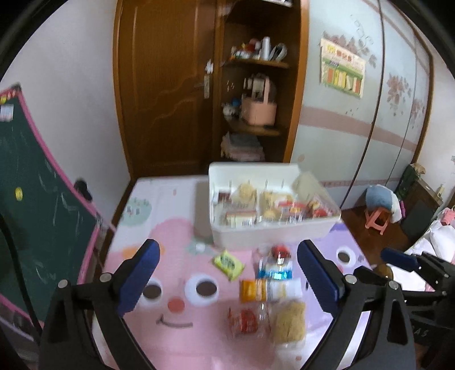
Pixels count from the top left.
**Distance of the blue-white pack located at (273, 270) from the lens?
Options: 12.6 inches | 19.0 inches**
12.6 inches

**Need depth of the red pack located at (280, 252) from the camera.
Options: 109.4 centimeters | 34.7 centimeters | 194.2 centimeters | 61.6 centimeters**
34.7 centimeters

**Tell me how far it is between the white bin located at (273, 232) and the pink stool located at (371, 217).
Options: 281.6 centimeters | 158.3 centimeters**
158.3 centimeters

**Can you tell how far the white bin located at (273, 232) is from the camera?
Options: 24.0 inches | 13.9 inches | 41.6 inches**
13.9 inches

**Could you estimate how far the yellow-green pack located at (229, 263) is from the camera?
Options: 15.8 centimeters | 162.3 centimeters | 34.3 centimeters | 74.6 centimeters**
34.3 centimeters

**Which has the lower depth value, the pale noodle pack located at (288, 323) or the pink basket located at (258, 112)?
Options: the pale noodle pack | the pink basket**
the pale noodle pack

